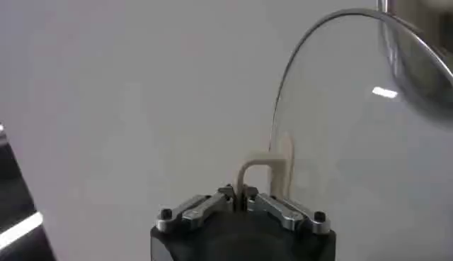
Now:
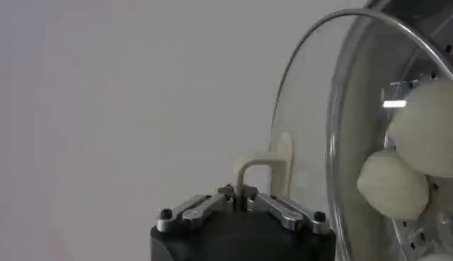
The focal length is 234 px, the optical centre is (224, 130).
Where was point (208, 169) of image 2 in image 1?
[251, 61]
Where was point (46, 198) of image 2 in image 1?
[112, 110]
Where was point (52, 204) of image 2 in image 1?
[118, 115]
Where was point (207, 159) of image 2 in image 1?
[249, 51]
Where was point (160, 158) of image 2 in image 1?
[204, 57]
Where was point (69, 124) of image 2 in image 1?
[118, 38]
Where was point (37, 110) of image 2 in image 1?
[89, 29]
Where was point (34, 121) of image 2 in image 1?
[89, 41]
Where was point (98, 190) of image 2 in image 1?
[154, 97]
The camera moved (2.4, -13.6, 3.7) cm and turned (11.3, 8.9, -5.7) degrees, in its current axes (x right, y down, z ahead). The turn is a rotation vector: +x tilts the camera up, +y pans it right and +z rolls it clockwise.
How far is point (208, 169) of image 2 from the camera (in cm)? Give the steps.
Match in image 1: (251, 61)
Lens distortion: small
With the camera's turn undone = (251, 61) rotated by (-11.3, -8.9, 5.7) degrees = (218, 110)
Shift in y = 110 − 169 = -59 px
Pixels from centre = 110 − 130 = -20 px
Depth = (focal length × move down − pixels from centre × move ahead) ÷ shift = (234 × (-13.6) − (-20) × 3.7) ÷ (-59) = (-3182.4 − (-74)) ÷ (-59) = -3108.4 ÷ (-59) = 52.7 cm
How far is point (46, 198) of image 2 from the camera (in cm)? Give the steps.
Match in image 1: (112, 110)
Lens distortion: small
With the camera's turn undone = (112, 110) rotated by (-11.3, -8.9, 5.7) degrees = (64, 143)
Shift in y = 143 − 198 = -55 px
Pixels from centre = 143 − 130 = 13 px
Depth = (focal length × move down − pixels from centre × move ahead) ÷ shift = (234 × (-13.6) − 13 × 3.7) ÷ (-55) = (-3182.4 − 48.1) ÷ (-55) = -3230.5 ÷ (-55) = 58.7 cm
